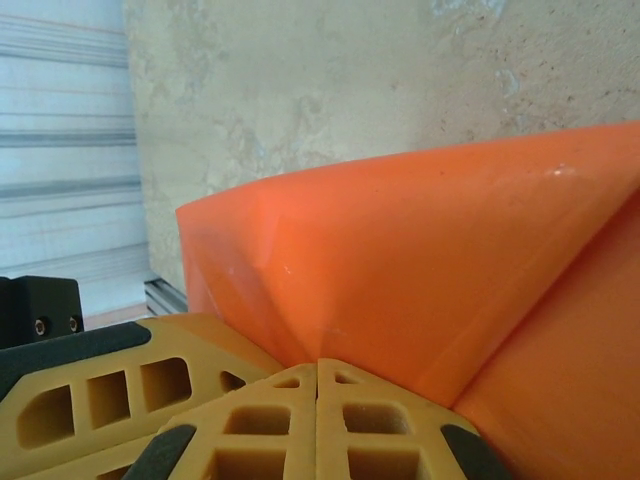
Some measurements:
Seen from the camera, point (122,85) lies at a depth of 23.6 inches.
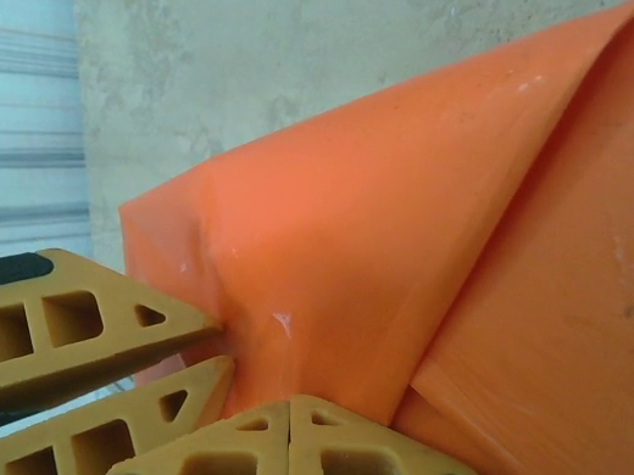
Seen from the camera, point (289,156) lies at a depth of 3.5 inches.
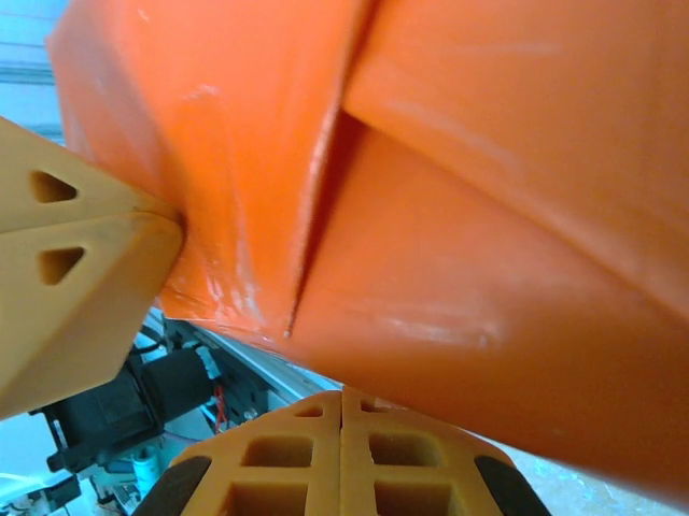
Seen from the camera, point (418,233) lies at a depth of 1.7 inches.
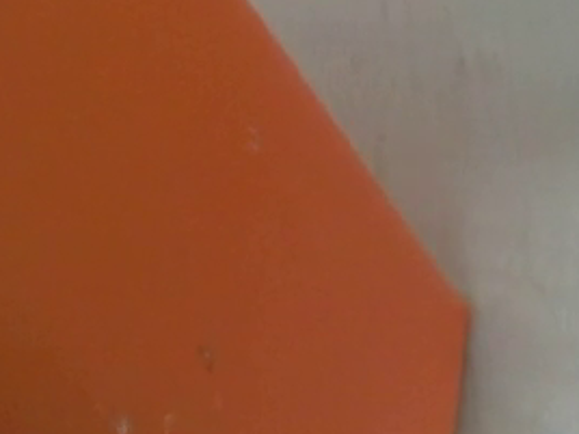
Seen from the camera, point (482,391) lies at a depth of 7.3 inches.
